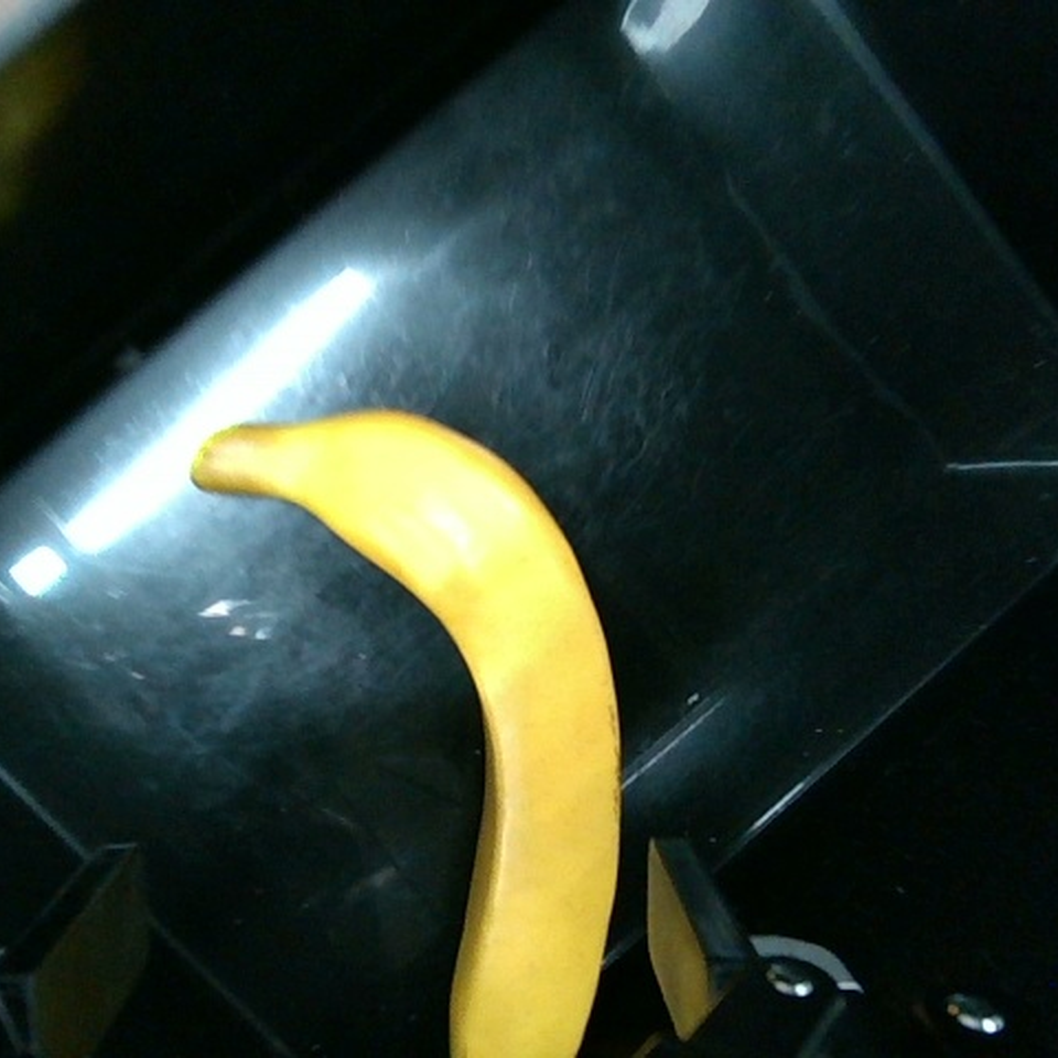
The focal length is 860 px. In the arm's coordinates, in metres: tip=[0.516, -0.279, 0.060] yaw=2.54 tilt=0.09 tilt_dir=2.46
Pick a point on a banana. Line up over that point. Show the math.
Banana: at (505, 728)
Spot straight below the gripper: (397, 743)
Gap right in the picture ≈ 0.025 m
Gap up in the picture ≈ 0.015 m
Picture right, in the arm's axes = (cos(yaw), sin(yaw)) = (cos(2.54), sin(2.54)) = (-0.824, 0.566)
Picture up, in the arm's axes = (-sin(yaw), cos(yaw)) = (-0.566, -0.824)
Move = gap right × picture right + gap up × picture up = 0.025 × (-0.824, 0.566) + 0.015 × (-0.566, -0.824) = (-0.029, 0.002) m
Goal = tip + move = (0.516, -0.279) + (-0.029, 0.002) = (0.487, -0.277) m
Distance to move = √((-0.029)² + 0.002²) = 0.029 m
Lined up before the move (within 0.02 m)? 0.029 ≥ 0.02, so no
